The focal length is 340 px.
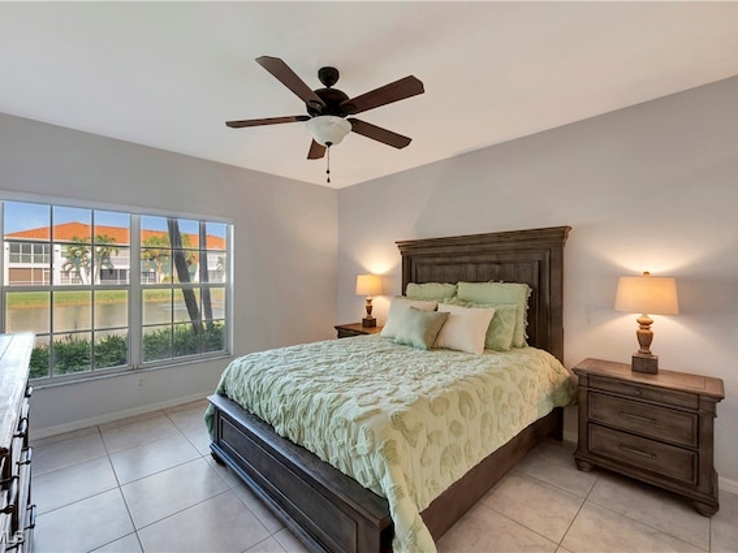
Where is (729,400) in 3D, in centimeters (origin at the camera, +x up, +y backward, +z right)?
(-82, -237, 238)

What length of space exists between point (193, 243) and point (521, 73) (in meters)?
3.52

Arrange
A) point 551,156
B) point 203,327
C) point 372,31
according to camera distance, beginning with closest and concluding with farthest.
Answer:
point 372,31 < point 551,156 < point 203,327

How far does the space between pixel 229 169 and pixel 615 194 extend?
3860 mm

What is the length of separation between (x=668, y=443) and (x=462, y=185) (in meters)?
2.68

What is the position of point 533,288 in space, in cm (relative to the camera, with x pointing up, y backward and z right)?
(-11, -320, 150)

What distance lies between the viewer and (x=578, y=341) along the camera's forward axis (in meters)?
2.99

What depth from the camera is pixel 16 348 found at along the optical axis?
1.56 meters

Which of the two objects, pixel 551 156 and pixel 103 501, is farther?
pixel 551 156

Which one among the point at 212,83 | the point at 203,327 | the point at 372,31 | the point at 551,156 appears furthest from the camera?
the point at 203,327

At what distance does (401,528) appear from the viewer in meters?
1.35

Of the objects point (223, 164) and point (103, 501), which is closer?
point (103, 501)

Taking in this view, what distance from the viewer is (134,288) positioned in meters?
3.35

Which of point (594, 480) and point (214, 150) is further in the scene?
point (214, 150)

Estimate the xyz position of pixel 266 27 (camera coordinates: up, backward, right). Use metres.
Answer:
(1.33, -1.78, -0.56)

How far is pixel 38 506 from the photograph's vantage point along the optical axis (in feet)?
6.34

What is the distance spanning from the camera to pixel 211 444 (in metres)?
2.55

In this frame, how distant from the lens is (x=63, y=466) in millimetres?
2357

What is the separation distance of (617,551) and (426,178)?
3.49 m

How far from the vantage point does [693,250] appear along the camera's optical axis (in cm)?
250

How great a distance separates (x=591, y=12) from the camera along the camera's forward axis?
177cm

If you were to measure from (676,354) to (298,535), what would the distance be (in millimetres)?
2810

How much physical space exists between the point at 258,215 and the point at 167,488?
3001mm
